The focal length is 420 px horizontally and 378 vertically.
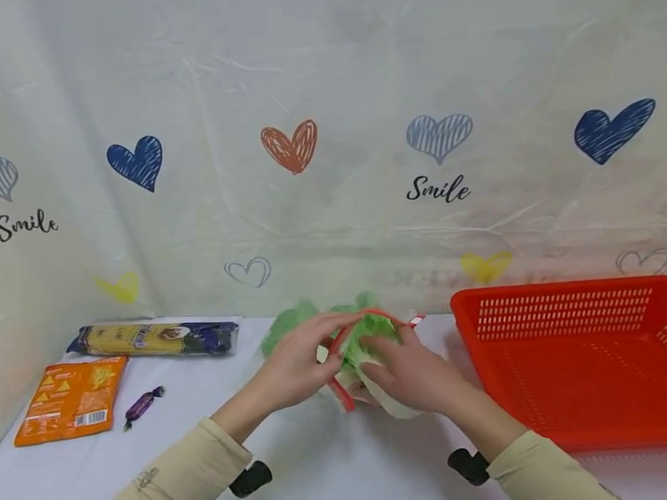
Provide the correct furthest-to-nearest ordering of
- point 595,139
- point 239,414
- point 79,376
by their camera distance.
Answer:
point 79,376
point 595,139
point 239,414

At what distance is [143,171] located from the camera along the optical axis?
58.7cm

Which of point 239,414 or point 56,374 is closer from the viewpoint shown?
point 239,414

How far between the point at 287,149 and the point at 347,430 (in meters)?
0.429

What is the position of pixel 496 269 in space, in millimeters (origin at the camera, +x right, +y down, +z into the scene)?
(262, 35, 692)

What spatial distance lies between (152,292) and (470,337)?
1.743 ft

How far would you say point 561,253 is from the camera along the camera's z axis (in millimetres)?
664

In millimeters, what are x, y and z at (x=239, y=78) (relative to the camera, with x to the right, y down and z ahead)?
(-115, -230, 522)

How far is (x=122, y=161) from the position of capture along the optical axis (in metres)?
0.581

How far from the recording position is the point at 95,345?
678 mm

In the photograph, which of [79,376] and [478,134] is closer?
[478,134]

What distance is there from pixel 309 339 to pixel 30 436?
467mm

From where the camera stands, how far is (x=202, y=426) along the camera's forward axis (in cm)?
36.4

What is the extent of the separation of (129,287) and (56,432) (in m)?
0.265

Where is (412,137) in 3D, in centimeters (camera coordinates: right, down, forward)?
(10.3, -16.4, 57.1)

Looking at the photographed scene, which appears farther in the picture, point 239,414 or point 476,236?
point 476,236

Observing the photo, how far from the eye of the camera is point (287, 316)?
65.7 cm

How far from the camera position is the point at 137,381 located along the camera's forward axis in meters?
0.634

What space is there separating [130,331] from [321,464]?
0.409m

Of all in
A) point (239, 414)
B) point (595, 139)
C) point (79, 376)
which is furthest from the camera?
point (79, 376)

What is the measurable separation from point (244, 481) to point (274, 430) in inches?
5.61

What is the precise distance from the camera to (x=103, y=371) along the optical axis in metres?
0.638

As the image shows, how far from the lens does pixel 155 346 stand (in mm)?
673
